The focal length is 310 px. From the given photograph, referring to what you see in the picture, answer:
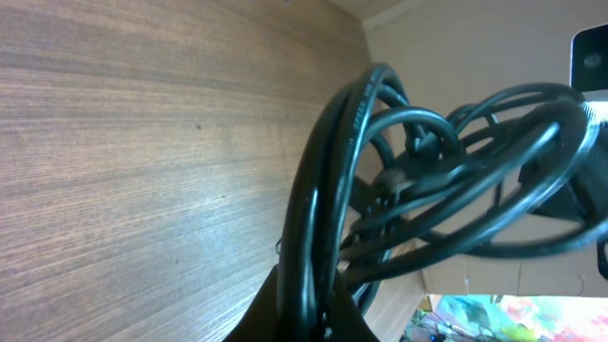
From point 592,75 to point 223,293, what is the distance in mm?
381

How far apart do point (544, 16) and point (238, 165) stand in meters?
0.71

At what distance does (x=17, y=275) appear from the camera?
8.79 inches

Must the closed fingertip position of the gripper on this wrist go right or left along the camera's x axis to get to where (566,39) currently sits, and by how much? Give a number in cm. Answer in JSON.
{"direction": "right", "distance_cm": 53.6}

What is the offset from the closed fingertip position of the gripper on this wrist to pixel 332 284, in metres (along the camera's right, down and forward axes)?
(0.008, -0.006, -0.020)

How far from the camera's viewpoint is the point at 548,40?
638 millimetres

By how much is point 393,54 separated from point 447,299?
6.998 feet

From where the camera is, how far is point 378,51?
83.8 centimetres

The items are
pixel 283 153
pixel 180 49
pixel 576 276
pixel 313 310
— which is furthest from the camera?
pixel 576 276

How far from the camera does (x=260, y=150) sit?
0.45 m

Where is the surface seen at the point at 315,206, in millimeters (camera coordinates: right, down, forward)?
(3, 9, 78)

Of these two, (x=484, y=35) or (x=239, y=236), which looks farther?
(x=484, y=35)

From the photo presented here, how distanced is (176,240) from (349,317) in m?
0.30

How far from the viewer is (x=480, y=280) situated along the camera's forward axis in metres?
0.78

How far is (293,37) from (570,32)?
0.56 m

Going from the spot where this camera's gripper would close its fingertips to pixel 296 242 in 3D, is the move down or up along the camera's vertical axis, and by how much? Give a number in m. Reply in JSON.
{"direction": "up", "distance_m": 0.017}

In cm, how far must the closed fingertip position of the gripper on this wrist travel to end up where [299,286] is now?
2.5

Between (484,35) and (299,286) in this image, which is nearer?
(299,286)

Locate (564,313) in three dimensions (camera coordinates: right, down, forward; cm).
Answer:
(161.4, 87.4, 189.0)

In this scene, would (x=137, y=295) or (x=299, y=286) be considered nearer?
(x=299, y=286)

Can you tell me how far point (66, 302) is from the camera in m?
0.24

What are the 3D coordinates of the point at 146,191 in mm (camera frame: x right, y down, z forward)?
(-158, 19, 307)

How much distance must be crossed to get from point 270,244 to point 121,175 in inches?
8.23

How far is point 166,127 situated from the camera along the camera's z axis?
0.34 metres

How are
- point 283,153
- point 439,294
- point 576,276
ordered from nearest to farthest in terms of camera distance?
point 283,153 < point 576,276 < point 439,294

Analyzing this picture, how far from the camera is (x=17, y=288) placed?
0.22 metres

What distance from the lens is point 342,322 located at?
61 mm
